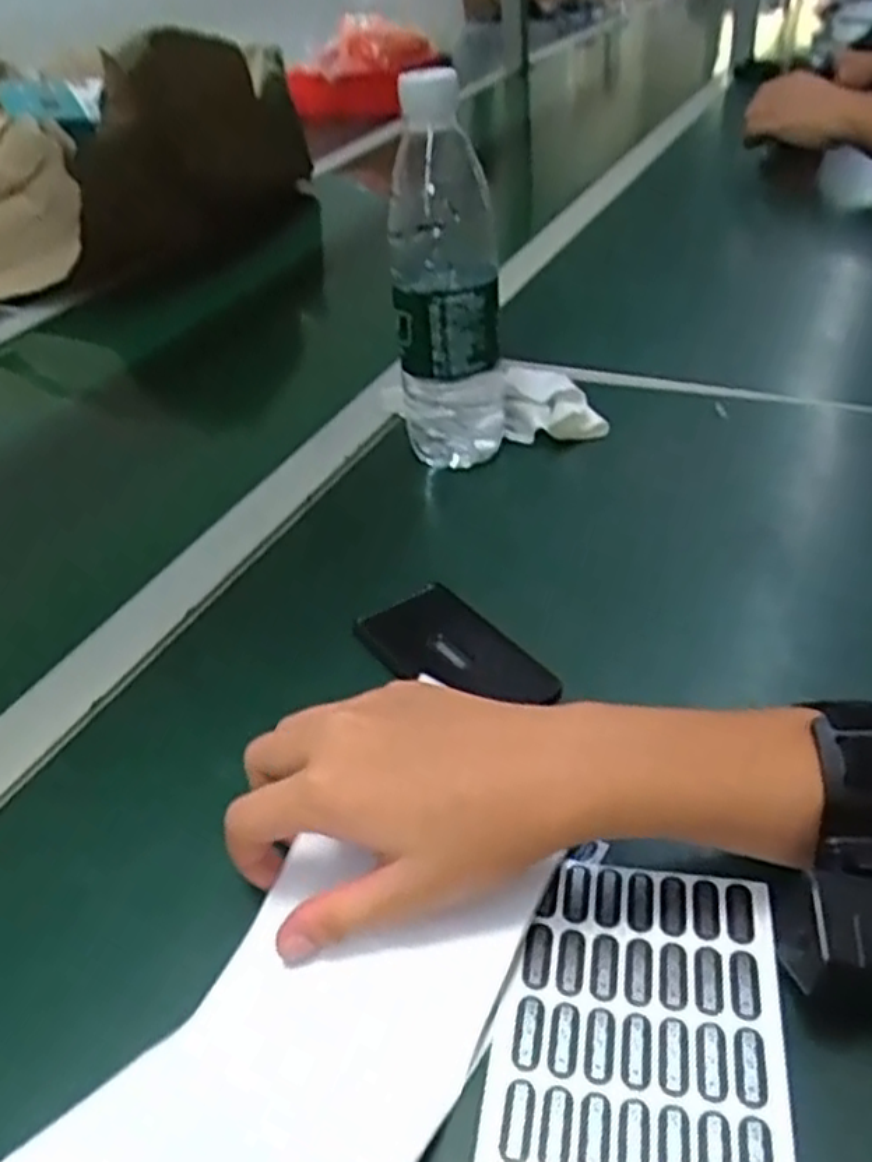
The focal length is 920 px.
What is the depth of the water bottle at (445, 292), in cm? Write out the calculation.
Edge pixels: (427, 69), (462, 468)
Physical size: about 24.6 cm
Apparent size = sqrt((462 - 427)^2 + (468 - 69)^2) = 401 px
Distance from the camera = focal length * physical size / apparent size = 920 * 24.6 / 401 = 56.4 cm
